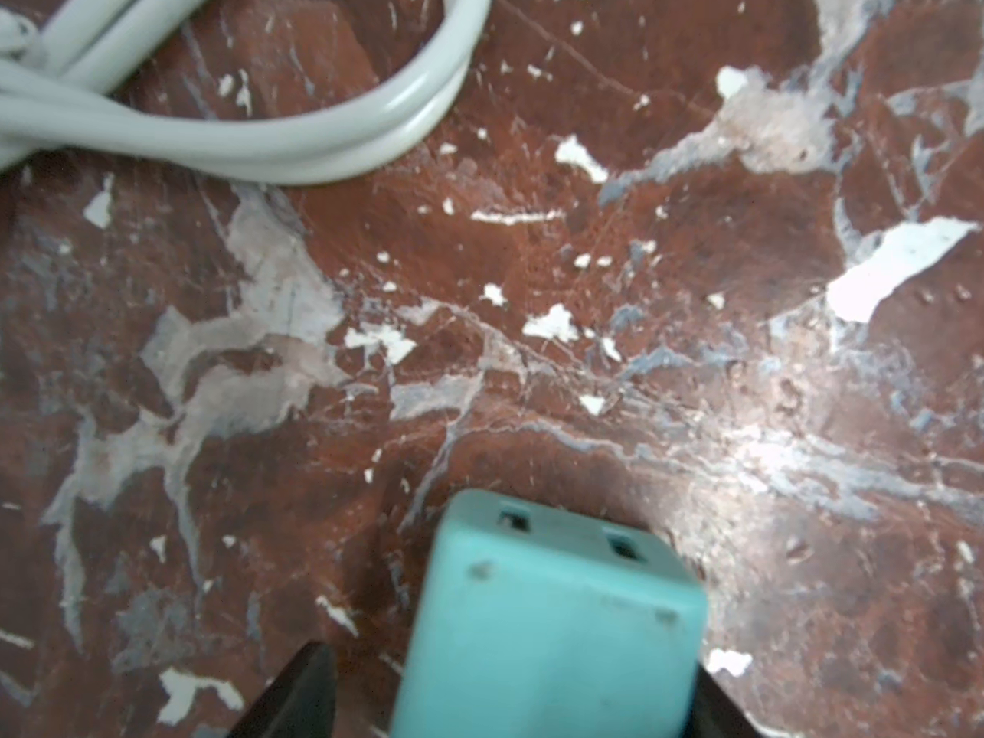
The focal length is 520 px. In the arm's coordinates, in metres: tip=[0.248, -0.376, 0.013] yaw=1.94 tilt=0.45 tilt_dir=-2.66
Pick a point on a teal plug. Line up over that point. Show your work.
Teal plug: pixel (550, 638)
Where the gripper would land: (491, 676)
Offset right in the image ≈ 0.009 m
Offset up in the image ≈ 0.018 m
Image right, in the arm's axes = (cos(yaw), sin(yaw)) = (cos(1.94), sin(1.94)) = (-0.361, 0.933)
Image up, in the arm's axes = (-sin(yaw), cos(yaw)) = (-0.933, -0.361)
Move = offset right × image right + offset up × image up = 0.009 × (-0.361, 0.933) + 0.018 × (-0.933, -0.361) = (-0.020, 0.002) m
Target = tip + move = (0.248, -0.376) + (-0.020, 0.002) = (0.228, -0.374) m
Length of the move = √((-0.020)² + 0.002²) = 0.02010 m
Already lined up (within 0.02 m)? 0.02010 ≥ 0.02, so no
